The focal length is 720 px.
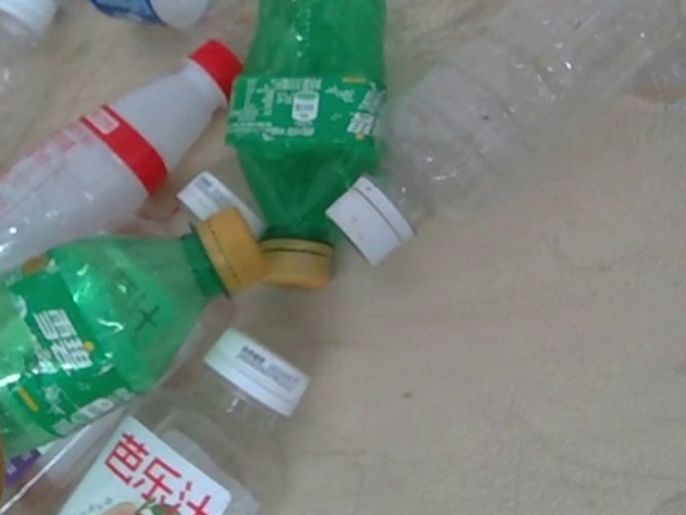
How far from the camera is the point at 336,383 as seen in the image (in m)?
0.309

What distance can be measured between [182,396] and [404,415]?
0.088 metres

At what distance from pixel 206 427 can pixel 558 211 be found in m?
0.169

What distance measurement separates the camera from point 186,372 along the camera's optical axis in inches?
11.28

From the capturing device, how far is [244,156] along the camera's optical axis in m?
0.317

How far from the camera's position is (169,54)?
37.8cm

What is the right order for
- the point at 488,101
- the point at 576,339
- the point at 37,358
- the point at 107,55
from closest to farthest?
the point at 37,358 < the point at 488,101 < the point at 576,339 < the point at 107,55

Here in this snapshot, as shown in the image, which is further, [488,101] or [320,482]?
[320,482]

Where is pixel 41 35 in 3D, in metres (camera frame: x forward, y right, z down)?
(0.370, -0.158, -0.116)

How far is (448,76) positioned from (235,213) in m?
0.100

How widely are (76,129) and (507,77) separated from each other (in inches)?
7.40

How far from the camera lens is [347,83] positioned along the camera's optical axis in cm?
30.6

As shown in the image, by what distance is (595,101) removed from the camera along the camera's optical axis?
0.934 feet

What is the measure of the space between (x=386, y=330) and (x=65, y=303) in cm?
13.1

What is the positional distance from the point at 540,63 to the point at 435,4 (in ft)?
0.333

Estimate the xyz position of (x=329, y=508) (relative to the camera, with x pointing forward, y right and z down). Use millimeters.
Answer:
(296, -5, 98)

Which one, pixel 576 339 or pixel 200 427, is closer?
pixel 200 427

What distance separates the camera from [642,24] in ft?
0.919

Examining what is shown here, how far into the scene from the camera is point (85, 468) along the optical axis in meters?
0.282

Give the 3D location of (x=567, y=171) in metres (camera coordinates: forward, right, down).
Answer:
(0.315, 0.099, -0.038)

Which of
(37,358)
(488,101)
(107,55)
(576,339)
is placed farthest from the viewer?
(107,55)

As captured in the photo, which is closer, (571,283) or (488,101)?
(488,101)

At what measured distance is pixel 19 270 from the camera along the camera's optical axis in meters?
0.248
